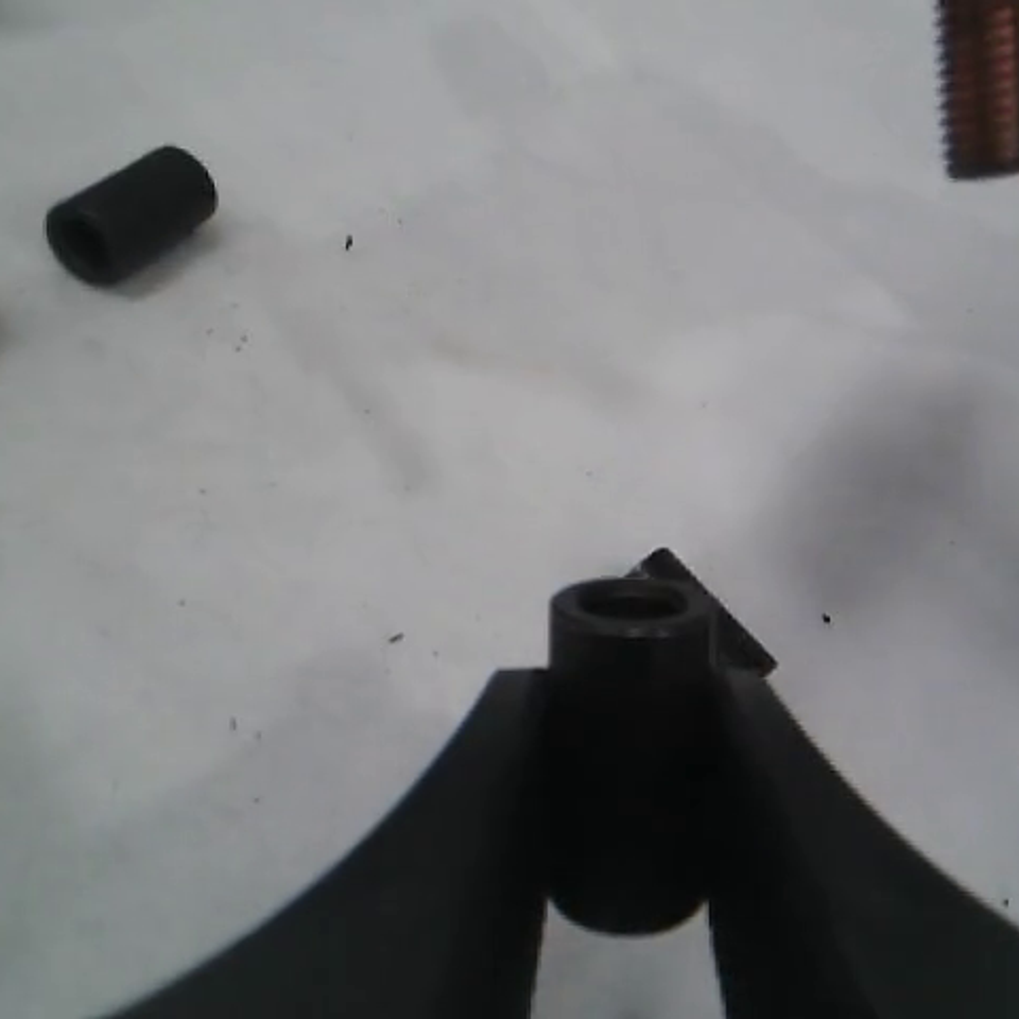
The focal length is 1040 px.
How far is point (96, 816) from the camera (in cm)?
15.5
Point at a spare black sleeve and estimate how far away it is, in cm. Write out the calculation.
Pixel: (132, 213)
Opposite edges: (57, 260), (210, 176)
Size in pixels = √((210 - 57)² + (260 - 176)²) = 175 px
Actual size ≈ 3.7 cm
Depth = focal length · actual size / size in pixels = 1040 · 3.7 / 175 = 22.0 cm
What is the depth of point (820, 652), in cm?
24.2
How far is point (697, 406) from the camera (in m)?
0.280
